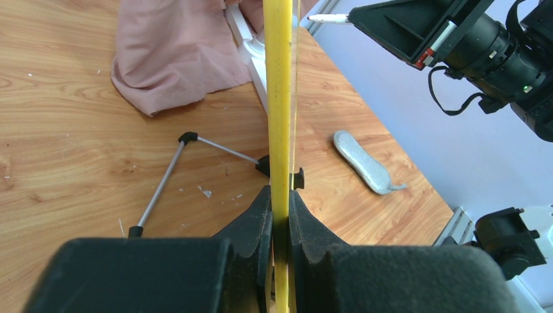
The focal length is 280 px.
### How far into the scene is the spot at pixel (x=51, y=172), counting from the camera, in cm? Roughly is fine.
24 cm.

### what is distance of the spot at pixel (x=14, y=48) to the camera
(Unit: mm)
282 mm.

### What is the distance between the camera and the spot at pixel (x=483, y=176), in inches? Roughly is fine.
28 in.

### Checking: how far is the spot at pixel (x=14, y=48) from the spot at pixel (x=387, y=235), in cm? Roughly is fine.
54 cm.

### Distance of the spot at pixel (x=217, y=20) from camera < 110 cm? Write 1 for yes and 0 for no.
1

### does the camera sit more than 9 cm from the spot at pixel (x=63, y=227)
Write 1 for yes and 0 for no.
1

